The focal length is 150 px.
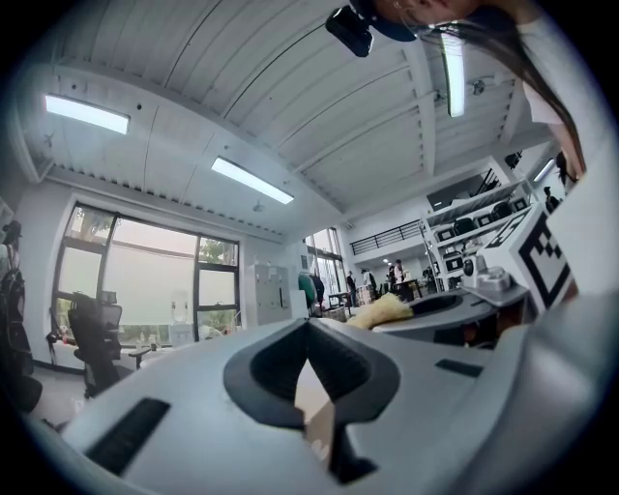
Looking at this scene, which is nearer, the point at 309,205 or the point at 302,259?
the point at 309,205

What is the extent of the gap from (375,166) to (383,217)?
312.4 centimetres

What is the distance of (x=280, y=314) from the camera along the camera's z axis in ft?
9.353

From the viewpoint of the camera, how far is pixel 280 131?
56.86 inches

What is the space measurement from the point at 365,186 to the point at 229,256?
3310 mm

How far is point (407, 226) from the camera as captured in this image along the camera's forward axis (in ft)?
14.052

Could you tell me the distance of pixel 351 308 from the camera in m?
3.981

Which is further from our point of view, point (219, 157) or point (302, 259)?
point (302, 259)

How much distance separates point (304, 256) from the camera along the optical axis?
4608 mm

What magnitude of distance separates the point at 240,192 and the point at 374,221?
14.854ft

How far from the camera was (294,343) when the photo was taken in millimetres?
94

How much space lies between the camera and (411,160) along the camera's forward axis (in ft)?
6.624

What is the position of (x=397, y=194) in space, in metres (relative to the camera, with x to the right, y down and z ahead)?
(1.810, -1.055, 2.547)

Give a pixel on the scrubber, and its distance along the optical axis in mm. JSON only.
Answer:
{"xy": [382, 312], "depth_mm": 120}

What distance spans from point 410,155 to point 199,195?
12.110ft

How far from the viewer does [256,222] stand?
133.34 inches

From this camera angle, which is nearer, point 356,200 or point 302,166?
point 302,166

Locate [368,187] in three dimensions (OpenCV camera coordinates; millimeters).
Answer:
(1245, -1224, 2694)
